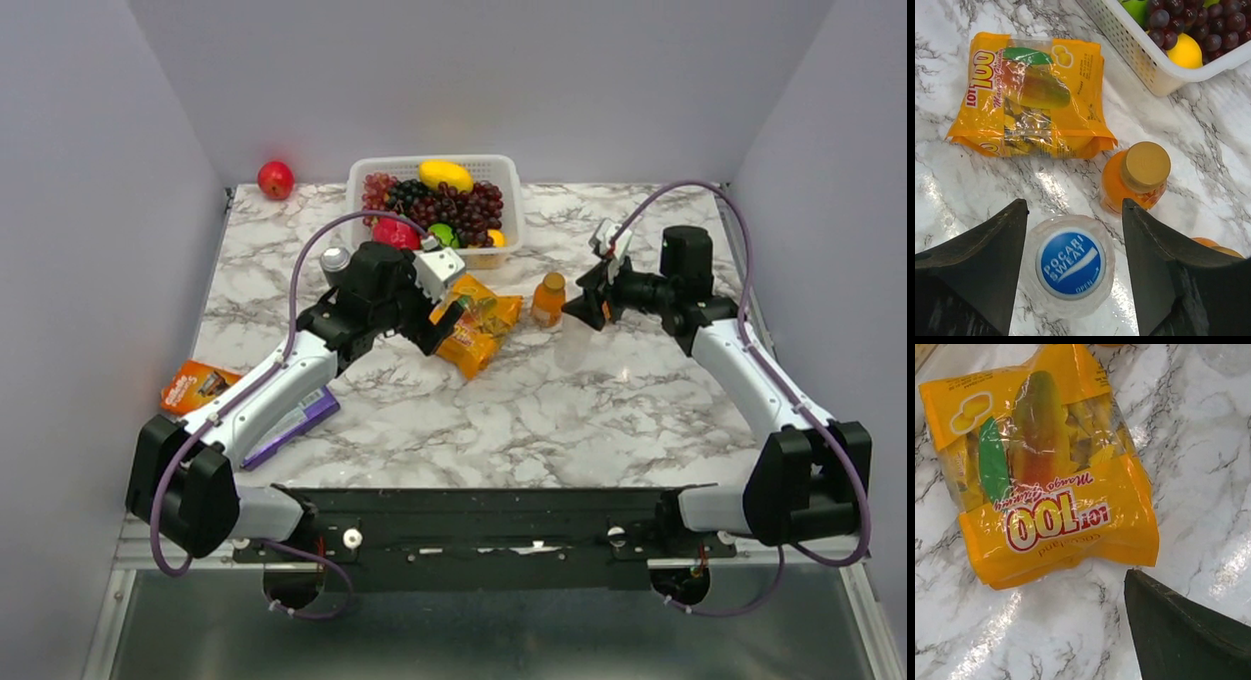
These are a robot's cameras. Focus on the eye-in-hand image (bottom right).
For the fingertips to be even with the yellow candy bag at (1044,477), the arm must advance 4 inches.
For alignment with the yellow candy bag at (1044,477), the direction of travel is right.
